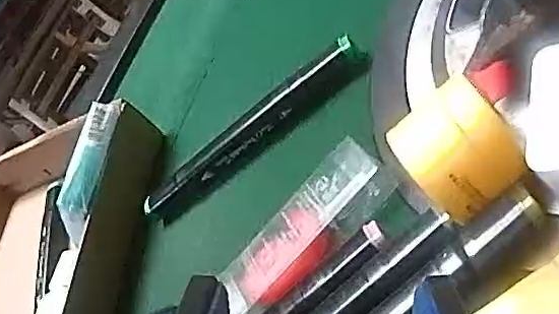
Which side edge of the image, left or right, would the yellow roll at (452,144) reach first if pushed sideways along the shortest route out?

right

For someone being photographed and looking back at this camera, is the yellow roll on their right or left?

left

